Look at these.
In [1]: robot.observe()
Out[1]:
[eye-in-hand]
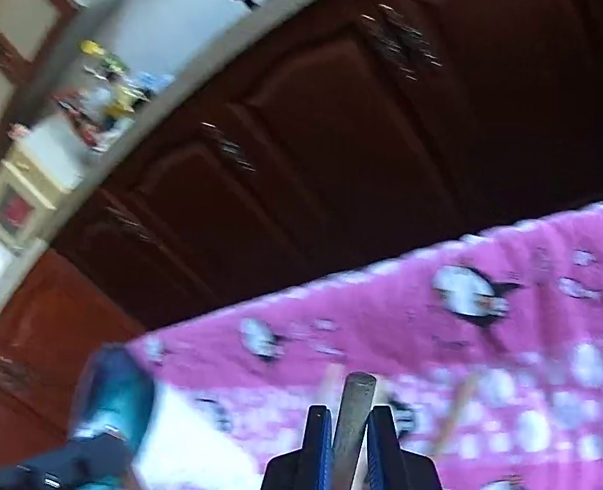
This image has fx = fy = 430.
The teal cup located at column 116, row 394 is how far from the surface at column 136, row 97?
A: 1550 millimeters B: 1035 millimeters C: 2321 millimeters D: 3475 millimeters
B

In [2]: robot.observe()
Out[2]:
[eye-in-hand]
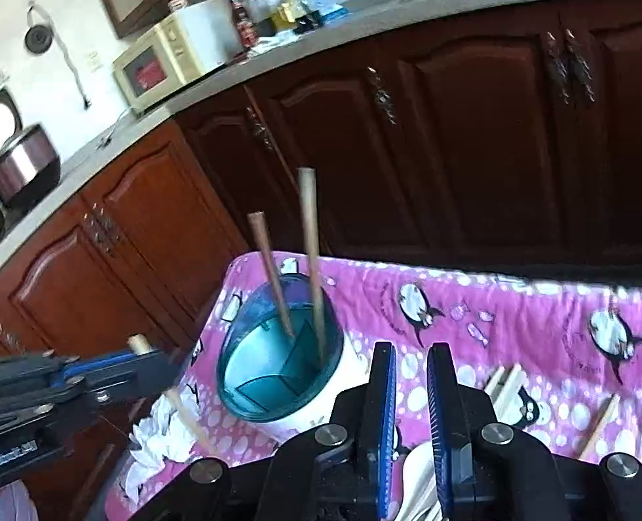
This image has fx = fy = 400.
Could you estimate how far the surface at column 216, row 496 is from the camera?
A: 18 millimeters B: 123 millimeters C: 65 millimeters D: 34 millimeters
C

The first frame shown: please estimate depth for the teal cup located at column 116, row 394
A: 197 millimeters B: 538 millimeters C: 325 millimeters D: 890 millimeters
C

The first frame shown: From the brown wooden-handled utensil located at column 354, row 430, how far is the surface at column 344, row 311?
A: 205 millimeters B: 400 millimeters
A

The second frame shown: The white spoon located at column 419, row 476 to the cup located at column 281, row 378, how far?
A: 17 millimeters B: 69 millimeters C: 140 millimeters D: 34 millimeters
C

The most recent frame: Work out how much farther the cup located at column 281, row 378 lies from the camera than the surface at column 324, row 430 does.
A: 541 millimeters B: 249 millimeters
B

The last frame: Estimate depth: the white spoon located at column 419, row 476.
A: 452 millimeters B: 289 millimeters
B

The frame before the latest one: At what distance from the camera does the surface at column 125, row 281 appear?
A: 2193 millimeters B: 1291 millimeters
B

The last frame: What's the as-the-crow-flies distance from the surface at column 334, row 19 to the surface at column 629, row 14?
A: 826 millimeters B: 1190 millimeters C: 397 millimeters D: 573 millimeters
A

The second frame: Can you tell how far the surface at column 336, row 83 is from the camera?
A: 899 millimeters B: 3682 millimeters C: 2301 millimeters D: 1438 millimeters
A

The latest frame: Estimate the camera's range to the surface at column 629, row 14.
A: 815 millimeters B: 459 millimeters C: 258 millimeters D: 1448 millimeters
B

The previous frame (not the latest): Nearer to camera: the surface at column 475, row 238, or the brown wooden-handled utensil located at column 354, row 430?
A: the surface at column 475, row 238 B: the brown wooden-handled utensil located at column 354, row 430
B

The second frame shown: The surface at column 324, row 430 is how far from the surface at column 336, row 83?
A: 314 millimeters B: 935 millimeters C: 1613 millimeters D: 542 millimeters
B

